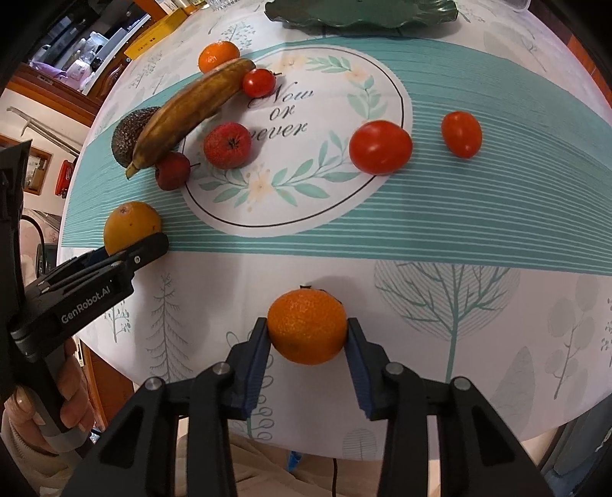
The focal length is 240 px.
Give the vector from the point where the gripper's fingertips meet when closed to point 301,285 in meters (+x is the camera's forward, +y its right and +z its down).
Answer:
(0.010, -0.004, -0.023)

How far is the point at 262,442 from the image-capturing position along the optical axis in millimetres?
136

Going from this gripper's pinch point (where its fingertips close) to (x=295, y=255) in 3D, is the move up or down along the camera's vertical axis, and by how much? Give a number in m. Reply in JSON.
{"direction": "up", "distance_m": 0.041}

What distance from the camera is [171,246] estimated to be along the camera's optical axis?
0.560ft

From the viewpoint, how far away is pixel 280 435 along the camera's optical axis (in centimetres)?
13.3

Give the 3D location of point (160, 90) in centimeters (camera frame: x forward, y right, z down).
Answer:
(21.8, -21.4, -25.1)

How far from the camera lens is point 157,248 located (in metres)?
0.15

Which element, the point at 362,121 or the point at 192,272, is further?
the point at 192,272

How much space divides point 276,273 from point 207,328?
0.07 m

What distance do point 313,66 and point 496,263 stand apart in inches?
8.37

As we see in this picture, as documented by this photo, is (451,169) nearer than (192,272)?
Yes

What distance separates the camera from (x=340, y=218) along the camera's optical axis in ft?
0.45

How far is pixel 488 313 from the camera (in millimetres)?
108

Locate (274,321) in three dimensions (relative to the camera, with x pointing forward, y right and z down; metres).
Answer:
(0.103, -0.015, 0.027)

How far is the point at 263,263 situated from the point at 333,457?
0.15 m

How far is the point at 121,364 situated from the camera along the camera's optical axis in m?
0.18

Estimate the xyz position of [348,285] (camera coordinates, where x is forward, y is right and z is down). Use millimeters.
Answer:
(133, 24, 13)

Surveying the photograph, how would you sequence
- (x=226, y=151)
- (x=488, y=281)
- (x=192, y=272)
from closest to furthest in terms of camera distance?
(x=488, y=281) → (x=226, y=151) → (x=192, y=272)

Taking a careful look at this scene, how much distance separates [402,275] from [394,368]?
2.56 inches

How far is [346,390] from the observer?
126 mm

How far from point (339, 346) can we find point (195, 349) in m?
0.12

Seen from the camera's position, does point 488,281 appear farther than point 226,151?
No

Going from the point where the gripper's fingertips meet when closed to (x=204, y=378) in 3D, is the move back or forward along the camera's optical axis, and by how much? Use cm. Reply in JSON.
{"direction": "back", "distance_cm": 6.4}

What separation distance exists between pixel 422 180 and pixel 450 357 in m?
0.11

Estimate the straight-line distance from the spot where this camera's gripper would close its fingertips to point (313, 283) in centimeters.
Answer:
2.6

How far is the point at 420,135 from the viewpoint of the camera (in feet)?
0.42

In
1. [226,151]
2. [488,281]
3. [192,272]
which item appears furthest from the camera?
[192,272]
